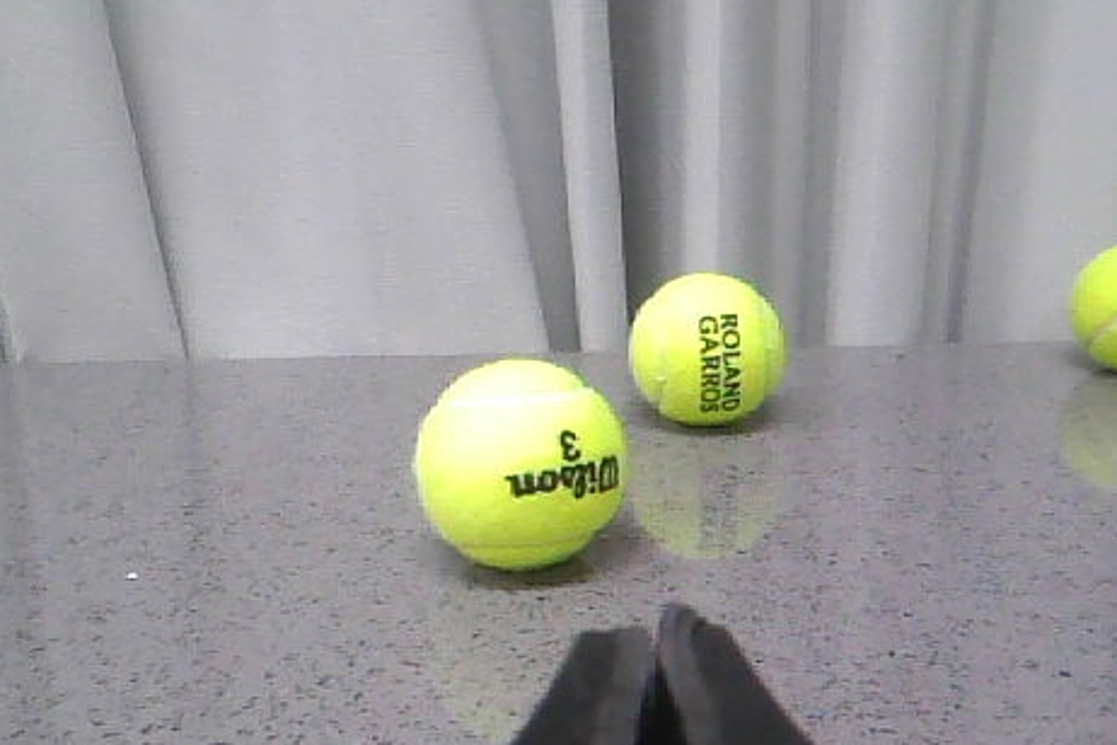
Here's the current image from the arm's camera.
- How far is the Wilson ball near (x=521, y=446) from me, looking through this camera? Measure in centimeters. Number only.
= 36.2
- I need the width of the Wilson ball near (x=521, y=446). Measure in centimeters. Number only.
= 6.7
